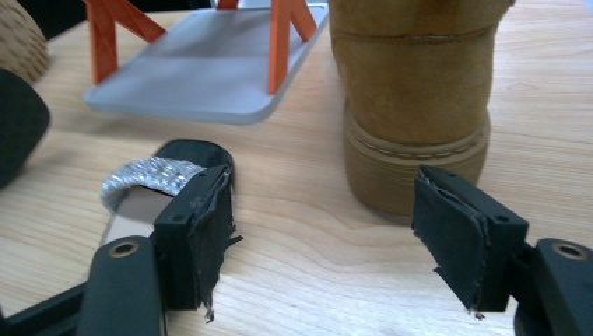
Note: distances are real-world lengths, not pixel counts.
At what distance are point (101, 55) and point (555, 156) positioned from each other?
0.46m

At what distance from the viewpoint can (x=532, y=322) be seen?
0.205ft

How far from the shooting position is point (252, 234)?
19.8cm

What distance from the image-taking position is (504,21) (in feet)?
1.09

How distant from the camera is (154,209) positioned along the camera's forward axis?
0.21m

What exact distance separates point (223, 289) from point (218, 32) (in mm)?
362

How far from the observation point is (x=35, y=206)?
0.825ft

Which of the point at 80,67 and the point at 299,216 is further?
the point at 80,67

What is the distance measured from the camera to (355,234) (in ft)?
0.61

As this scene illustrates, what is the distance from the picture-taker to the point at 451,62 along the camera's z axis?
0.446 feet

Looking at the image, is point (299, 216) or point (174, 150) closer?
point (299, 216)

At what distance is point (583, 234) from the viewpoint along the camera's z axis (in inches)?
6.44

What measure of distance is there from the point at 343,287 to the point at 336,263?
14 mm

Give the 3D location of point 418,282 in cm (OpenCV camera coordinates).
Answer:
(6.5, 6.1, 16.0)

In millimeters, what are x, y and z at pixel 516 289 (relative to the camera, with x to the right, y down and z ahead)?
(50, 27, 68)

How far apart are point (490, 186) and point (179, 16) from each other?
0.54m

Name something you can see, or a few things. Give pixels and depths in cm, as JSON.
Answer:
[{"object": "tan boot", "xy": [416, 105], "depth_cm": 14.7}]

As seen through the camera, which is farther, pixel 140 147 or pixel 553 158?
pixel 140 147
